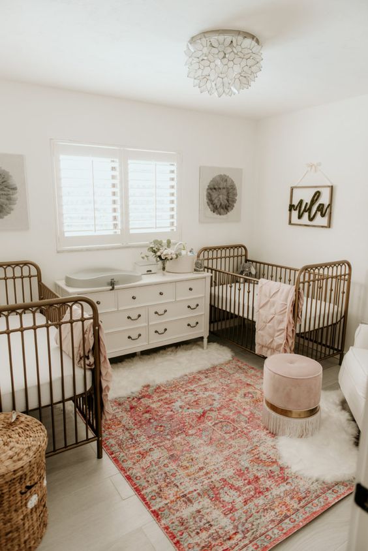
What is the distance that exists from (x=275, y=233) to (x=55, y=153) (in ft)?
8.16

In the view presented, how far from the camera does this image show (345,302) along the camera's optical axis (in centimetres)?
347

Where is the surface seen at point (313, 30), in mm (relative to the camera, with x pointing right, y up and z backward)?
(704, 1331, -2035)

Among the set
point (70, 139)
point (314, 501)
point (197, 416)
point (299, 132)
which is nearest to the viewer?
point (314, 501)

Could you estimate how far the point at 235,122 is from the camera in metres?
4.25

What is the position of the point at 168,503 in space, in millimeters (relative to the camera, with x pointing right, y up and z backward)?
(-80, -1134, -1868)

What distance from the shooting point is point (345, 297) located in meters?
3.49

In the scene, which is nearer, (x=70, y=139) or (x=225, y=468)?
(x=225, y=468)

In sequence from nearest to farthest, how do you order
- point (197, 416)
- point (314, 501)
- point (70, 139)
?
point (314, 501)
point (197, 416)
point (70, 139)

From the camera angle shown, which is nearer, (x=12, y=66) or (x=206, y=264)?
(x=12, y=66)

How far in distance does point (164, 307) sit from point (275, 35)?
2.28 m

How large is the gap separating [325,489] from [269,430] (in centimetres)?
53

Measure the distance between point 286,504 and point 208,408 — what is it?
3.06ft

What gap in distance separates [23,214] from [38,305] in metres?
1.55

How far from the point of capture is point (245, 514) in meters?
1.80

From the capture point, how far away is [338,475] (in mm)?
2043

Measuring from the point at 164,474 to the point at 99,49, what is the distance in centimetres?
256

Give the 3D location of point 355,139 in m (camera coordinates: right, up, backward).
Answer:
(1.55, 1.23, -3.38)

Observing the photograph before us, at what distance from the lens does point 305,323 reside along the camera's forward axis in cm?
319

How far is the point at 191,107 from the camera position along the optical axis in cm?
378

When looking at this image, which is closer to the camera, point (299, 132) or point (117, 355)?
point (117, 355)

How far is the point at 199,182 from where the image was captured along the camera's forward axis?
13.4 ft

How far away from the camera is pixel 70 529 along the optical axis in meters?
1.70
